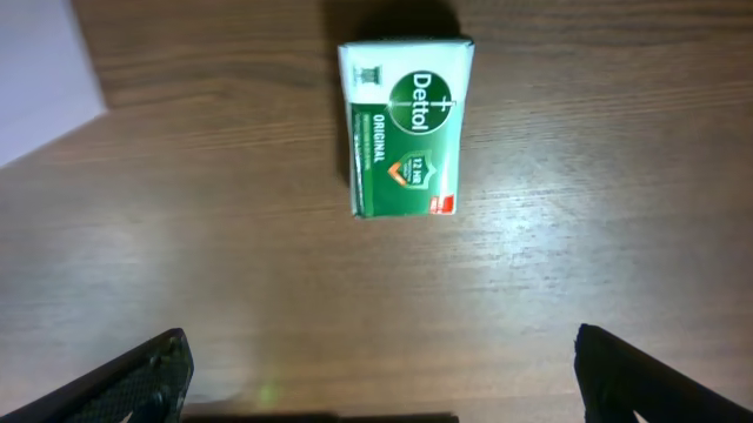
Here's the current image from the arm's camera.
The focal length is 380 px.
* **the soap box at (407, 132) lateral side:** right
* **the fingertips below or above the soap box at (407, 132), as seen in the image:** below
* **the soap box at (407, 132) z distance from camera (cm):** 17.0
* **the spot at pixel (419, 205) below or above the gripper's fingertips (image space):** above
